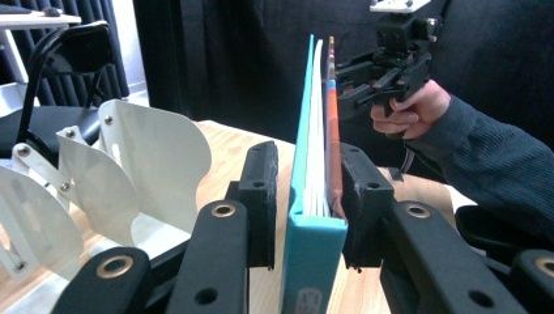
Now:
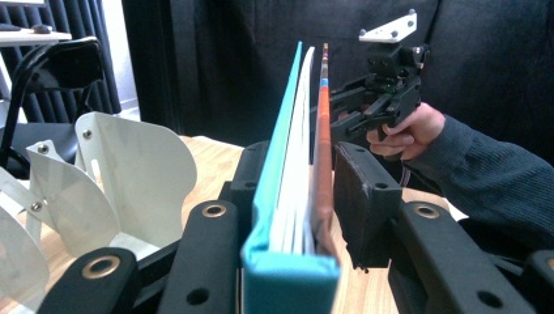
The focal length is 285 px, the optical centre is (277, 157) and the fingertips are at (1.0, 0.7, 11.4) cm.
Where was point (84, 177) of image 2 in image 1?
[107, 160]
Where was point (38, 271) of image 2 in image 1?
[68, 244]
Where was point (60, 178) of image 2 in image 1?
[86, 161]
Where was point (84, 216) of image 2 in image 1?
[106, 196]
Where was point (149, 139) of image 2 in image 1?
[165, 125]
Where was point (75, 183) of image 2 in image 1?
[99, 166]
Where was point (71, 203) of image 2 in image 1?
[95, 184]
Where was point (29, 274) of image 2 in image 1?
[60, 246]
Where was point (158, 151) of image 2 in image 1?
[174, 136]
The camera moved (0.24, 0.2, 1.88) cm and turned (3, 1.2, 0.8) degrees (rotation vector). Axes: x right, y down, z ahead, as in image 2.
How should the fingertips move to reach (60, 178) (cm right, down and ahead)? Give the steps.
Same point in image 1: (86, 161)
Lens distortion: small
With the camera's turn undone = (86, 161) rotated by (-3, -1.2, -0.8) degrees = (77, 179)
Disparity in x = 77 - 60 = 17 px
Pixels from centre = 77 - 277 = -200 px
Depth = (focal length · move right - pixels from centre · move ahead) / disparity = (285 · 0.24 - (-200) · 1.88) / 17 = (68.4 - (-376)) / 17 = 444.4 / 17 = 26.1 cm
Right of the camera ≈ -20.1 cm
Down from the camera ≈ 1.9 cm
Offset = (right, down, depth) - fingertips = (-20.1, 1.9, 26.1) - (1.0, 0.7, 11.4) = (-21.1, 1.2, 14.7) cm
Between the fingers? no
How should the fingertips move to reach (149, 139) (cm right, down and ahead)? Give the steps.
Same point in image 1: (165, 125)
Lens distortion: small
With the camera's turn undone = (165, 125) rotated by (-3, -1.2, -0.8) degrees = (158, 141)
Disparity in x = 158 - 149 = 9 px, too small to triangulate
Depth ≈ 29.7 cm
Right of the camera = (x - centre x) · depth / focal length = (149 - 277) · 29.7 / 285 = -13.3 cm
Down from the camera = (y - centre y) · depth / focal length = (139 - 157) · 29.7 / 285 = -1.9 cm
Offset = (right, down, depth) - fingertips = (-13.3, -1.9, 29.7) - (1.0, 0.7, 11.4) = (-14.3, -2.6, 18.3) cm
Between the fingers? no
